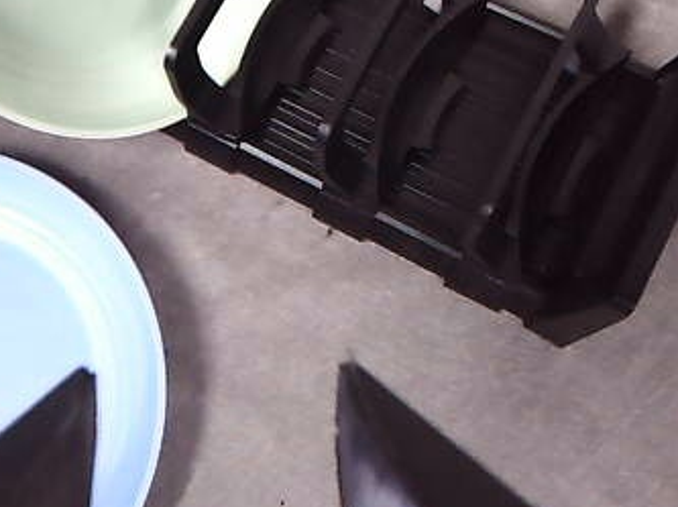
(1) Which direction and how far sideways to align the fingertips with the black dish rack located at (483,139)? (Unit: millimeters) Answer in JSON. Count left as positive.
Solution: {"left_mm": -111}
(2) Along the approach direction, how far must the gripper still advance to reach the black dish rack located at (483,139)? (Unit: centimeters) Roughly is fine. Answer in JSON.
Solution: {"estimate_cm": 25}
